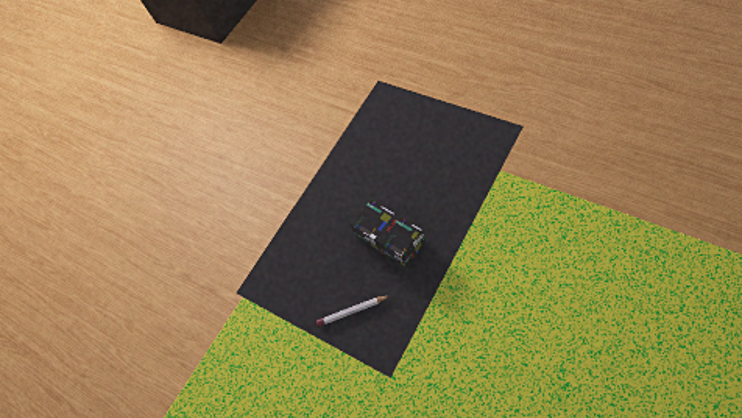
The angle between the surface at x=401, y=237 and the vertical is 89 deg.
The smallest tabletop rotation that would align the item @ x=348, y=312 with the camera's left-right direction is 18 deg.
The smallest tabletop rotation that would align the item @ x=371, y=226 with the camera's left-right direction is 38 deg.
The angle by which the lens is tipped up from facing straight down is 31 deg.
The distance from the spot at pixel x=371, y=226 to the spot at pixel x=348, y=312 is 5 inches.
